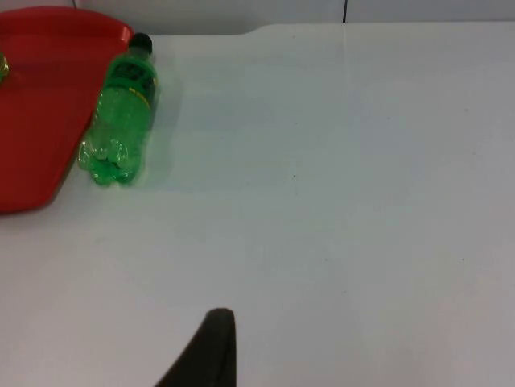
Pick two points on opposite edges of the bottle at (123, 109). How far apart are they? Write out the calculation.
Physical size ≈ 6.0 cm
Edge pixels: (97, 103), (151, 116)
Size in the image = sqrt((151 - 97)^2 + (116 - 103)^2) = 56 px
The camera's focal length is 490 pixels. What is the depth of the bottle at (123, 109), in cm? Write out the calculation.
Depth = focal length * physical size / size in the image = 490 * 6.0 / 56 = 52.5 cm
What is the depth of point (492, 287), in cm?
43.9
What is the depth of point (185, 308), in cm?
43.5
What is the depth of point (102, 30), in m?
0.71
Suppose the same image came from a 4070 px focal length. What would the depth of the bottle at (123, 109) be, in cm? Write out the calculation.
Depth = focal length * physical size / size in the image = 4070 * 6.0 / 56 = 436.1 cm
